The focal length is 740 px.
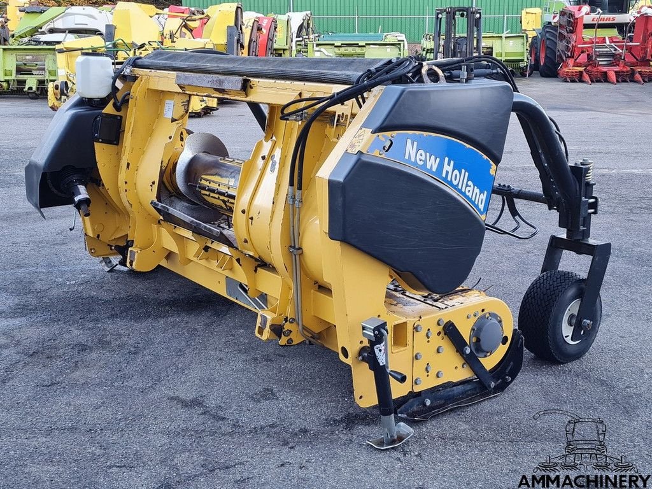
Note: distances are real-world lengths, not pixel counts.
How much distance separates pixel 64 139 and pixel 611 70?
1768 centimetres

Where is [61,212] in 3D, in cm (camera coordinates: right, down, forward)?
(-249, -30, 700)

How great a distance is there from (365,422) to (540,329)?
1.05m

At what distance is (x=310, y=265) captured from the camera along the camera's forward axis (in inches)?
126

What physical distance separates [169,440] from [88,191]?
2.25 metres

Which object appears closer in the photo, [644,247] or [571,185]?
[571,185]

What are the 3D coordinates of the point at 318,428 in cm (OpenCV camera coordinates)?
(-3, 78, 315)

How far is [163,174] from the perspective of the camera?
4.40m

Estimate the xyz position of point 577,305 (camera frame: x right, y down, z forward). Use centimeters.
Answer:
(126, 31, 374)

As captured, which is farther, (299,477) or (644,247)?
(644,247)

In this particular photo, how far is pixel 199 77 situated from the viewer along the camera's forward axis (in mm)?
3768

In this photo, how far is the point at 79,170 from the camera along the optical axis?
4.55 metres

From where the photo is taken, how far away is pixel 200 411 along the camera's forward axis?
131 inches

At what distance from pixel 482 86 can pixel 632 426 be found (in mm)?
1578

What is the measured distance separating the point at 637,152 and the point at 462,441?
7753 mm

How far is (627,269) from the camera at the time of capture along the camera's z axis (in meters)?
5.25

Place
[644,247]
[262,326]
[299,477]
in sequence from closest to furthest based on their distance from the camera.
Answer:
1. [299,477]
2. [262,326]
3. [644,247]

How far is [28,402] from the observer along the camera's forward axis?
3.43 metres

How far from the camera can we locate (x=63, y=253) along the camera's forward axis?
5734mm

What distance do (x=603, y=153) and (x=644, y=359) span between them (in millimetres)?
6334

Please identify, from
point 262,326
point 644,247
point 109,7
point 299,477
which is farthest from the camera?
point 109,7

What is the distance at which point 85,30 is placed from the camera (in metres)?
17.5
